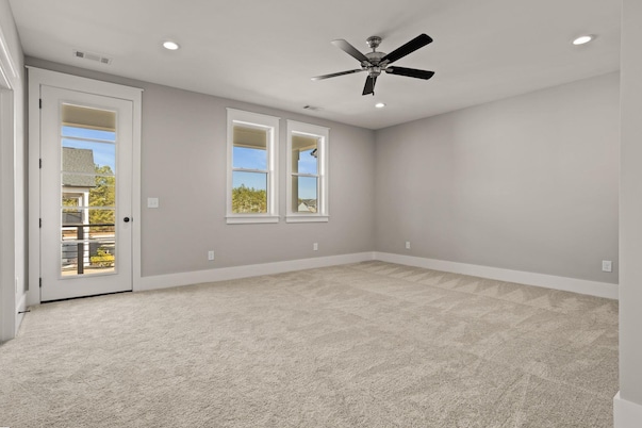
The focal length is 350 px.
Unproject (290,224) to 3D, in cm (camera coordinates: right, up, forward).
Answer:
(-53, -17, 601)

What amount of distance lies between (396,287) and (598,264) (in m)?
2.47

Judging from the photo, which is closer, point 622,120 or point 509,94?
point 622,120

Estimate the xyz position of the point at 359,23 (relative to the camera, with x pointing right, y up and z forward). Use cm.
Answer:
(34, 170, 311)

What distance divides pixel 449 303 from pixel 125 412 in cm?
323

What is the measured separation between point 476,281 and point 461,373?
3.13m

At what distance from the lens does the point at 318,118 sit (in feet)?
20.9

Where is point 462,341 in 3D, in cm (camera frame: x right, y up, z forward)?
(114, -102, 281)

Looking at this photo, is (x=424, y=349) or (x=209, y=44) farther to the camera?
(x=209, y=44)

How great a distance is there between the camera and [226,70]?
420 cm

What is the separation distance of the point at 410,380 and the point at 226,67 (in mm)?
3767

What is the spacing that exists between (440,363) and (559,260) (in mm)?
3274

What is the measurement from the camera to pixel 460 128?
5.72 metres

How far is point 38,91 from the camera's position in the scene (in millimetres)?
3848

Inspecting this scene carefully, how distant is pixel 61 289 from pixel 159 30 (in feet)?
10.1

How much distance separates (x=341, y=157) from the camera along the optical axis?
6.72 meters

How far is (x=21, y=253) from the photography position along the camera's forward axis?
3.57 m

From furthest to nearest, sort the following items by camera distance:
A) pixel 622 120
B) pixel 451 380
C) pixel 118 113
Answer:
pixel 118 113
pixel 451 380
pixel 622 120

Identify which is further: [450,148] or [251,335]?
[450,148]

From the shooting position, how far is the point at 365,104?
5.54m

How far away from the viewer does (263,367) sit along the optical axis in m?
2.34

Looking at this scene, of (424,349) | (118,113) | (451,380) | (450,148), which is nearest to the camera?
(451,380)

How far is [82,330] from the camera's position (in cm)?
305
